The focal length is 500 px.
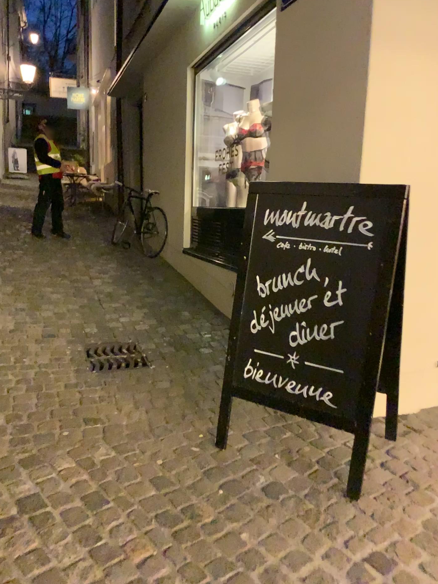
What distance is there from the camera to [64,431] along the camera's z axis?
2.38 m

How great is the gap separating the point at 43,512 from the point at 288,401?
1.04 metres

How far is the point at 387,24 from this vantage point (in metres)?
2.36

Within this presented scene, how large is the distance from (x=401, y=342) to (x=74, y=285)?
325cm

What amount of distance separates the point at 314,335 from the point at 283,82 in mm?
1778

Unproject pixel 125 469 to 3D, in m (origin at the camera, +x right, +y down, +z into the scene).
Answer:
(-0.39, 0.75, 2.12)

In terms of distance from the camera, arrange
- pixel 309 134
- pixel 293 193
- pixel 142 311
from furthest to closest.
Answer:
pixel 142 311, pixel 309 134, pixel 293 193

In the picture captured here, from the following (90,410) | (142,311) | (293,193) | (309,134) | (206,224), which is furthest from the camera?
(206,224)

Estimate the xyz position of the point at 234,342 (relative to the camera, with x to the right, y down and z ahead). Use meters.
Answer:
(0.07, 0.23, 2.27)

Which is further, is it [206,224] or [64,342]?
[206,224]

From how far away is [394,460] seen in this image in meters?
2.26

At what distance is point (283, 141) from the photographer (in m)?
3.10

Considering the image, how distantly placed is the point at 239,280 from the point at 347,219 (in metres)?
0.55

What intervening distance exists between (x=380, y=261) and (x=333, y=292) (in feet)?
0.75

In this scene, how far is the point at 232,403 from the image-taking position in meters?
2.70

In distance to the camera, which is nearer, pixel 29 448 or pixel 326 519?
pixel 326 519

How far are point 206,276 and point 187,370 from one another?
5.08 ft

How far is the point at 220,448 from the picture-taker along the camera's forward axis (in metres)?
2.32

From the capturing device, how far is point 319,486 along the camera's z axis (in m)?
2.06

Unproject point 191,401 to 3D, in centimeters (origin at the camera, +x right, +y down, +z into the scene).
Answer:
(-15, 60, 277)

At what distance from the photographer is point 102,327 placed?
12.6 feet

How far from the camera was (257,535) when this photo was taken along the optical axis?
178 centimetres

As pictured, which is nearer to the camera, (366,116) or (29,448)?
(29,448)
